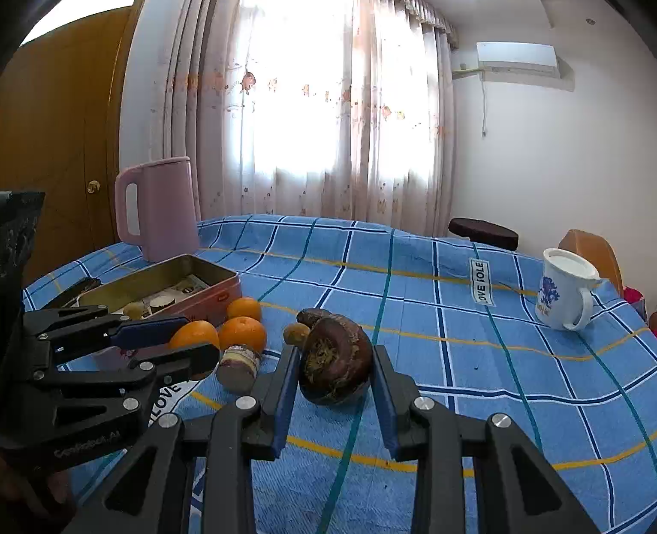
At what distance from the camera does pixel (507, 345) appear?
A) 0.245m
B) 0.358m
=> A)
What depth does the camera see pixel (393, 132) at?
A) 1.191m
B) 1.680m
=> B)
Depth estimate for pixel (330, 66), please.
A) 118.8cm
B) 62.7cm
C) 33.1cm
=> A)
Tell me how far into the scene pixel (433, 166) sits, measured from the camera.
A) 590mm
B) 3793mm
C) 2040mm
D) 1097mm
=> C)
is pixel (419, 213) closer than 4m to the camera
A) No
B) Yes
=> B)
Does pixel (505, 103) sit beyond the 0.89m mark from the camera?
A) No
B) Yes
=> B)
